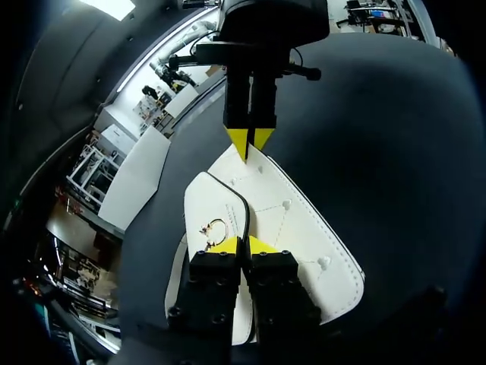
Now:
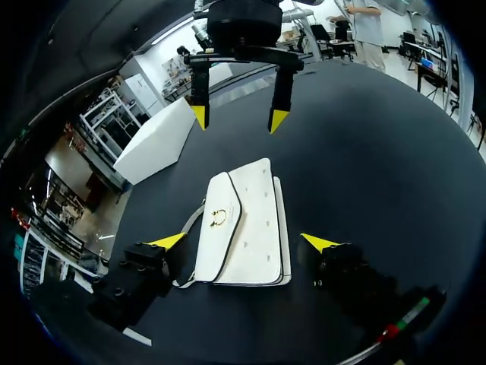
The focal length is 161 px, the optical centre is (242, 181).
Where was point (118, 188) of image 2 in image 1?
[122, 240]
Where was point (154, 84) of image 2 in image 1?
[130, 131]
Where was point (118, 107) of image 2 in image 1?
[102, 161]
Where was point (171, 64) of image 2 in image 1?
[141, 106]
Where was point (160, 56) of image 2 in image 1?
[129, 102]
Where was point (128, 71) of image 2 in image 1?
[102, 123]
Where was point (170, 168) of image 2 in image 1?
[152, 199]
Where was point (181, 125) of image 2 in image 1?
[155, 152]
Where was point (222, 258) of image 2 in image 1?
hidden
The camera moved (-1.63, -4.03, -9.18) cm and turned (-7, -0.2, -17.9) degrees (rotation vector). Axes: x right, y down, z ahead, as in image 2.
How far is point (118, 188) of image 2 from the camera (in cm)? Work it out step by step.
Same point in image 1: (122, 240)
Lens distortion: too large to triangulate
Estimated depth: about 321.4 cm
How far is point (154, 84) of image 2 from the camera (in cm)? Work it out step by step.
Same point in image 1: (130, 131)
Lens distortion: too large to triangulate
Estimated depth: about 429.3 cm
